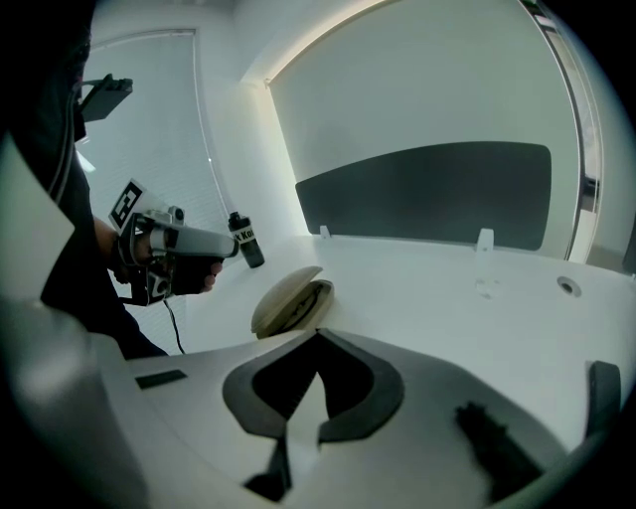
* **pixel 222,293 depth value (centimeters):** 44.8
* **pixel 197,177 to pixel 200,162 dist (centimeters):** 7.5
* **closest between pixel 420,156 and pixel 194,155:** pixel 420,156
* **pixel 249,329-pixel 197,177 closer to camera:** pixel 249,329
